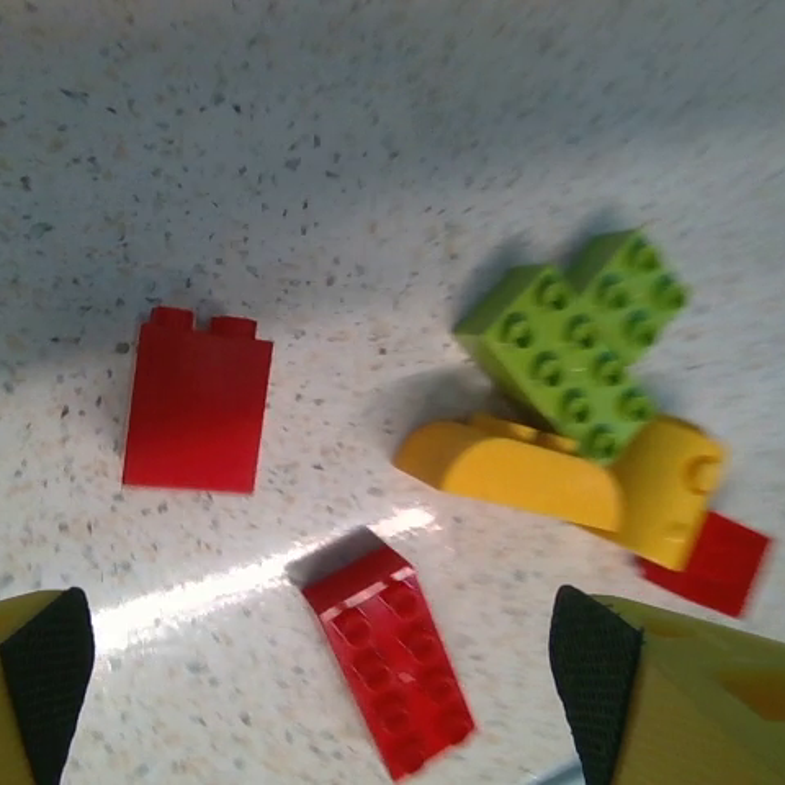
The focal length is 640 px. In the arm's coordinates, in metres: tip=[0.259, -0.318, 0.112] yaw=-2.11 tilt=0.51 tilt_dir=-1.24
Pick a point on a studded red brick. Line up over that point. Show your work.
Studded red brick: pixel (390, 654)
Spot straight below the gripper: (230, 508)
Error right in the image ≈ 0.049 m
Error up in the image ≈ -0.051 m
Image right, in the arm's axes = (cos(yaw), sin(yaw)) = (cos(-2.11), sin(-2.11)) = (-0.513, -0.858)
Image up, in the arm's axes = (-sin(yaw), cos(yaw)) = (0.858, -0.513)
Move = error right × image right + error up × image up = 0.049 × (-0.513, -0.858) + (-0.051) × (0.858, -0.513) = (-0.069, -0.016) m
Goal = tip + move = (0.259, -0.318) + (-0.069, -0.016) = (0.190, -0.334) m
Length of the move = √((-0.069)² + (-0.016)²) = 0.071 m
Lined up before moving (within 0.02 m)? 0.071 ≥ 0.02, so no
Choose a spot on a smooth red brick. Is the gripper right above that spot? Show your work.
Smooth red brick: pixel (197, 401)
Spot straight below the gripper: (230, 508)
Error right in the image ≈ -0.008 m
Error up in the image ≈ 0.027 m
Image right, in the arm's axes = (cos(yaw), sin(yaw)) = (cos(-2.11), sin(-2.11)) = (-0.513, -0.858)
Image up, in the arm's axes = (-sin(yaw), cos(yaw)) = (0.858, -0.513)
Move = error right × image right + error up × image up = -0.008 × (-0.513, -0.858) + 0.027 × (0.858, -0.513) = (0.027, -0.007) m
Goal = tip + move = (0.259, -0.318) + (0.027, -0.007) = (0.286, -0.325) m
Length of the move = √(0.027² + (-0.007)²) = 0.028 m
Lined up (within 0.02 m)? 0.028 ≥ 0.02, so no
